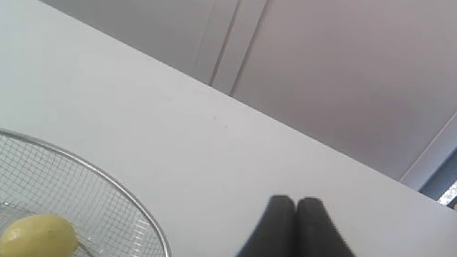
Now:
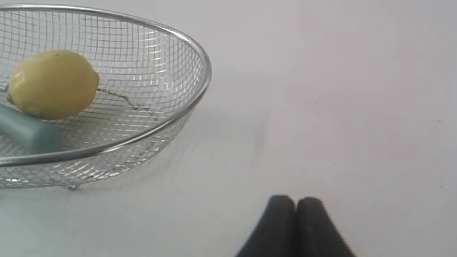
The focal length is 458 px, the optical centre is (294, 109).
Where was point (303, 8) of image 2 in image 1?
[284, 172]
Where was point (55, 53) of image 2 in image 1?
[49, 226]
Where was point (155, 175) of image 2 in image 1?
out of view
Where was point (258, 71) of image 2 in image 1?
[219, 251]
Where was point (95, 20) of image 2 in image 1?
[96, 176]
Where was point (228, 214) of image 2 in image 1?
out of view
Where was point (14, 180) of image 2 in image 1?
out of view
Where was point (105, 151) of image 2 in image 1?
out of view
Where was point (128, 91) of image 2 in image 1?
[100, 248]
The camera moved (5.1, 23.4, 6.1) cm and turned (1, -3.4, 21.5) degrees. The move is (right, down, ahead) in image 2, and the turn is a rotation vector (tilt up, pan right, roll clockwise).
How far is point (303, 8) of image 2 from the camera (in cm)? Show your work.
In image 1: (284, 172)
Lens distortion: small
Without the rotation = (284, 172) rotated by (-1, 3.4, -21.5) degrees = (336, 174)
Shift in y = 174 - 8 = 166 px
Pixels from centre = 174 - 109 = 65 px
Depth = (focal length · move down - pixels from centre · move ahead) / shift = (458 · 23.4 - 65 · 6.1) / 166 = (10717.2 - 396.5) / 166 = 10320.7 / 166 = 62.2 cm
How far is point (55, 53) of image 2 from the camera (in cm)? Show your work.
In image 1: (49, 226)
Lens distortion: small
Without the rotation = (49, 226) rotated by (-1, 3.4, -21.5) degrees = (140, 306)
Shift in y = 306 - 53 = 253 px
Pixels from centre = 306 - 109 = 197 px
Depth = (focal length · move down - pixels from centre · move ahead) / shift = (458 · 23.4 - 197 · 6.1) / 253 = (10717.2 - 1201.7) / 253 = 9515.5 / 253 = 37.6 cm
